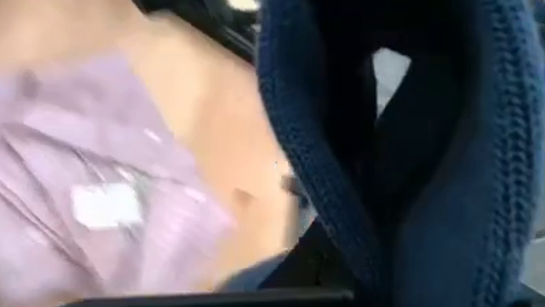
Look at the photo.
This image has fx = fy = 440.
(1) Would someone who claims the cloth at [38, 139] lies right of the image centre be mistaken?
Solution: Yes.
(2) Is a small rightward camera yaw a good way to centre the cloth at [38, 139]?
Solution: No.
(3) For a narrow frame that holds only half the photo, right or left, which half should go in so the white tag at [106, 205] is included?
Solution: Left.
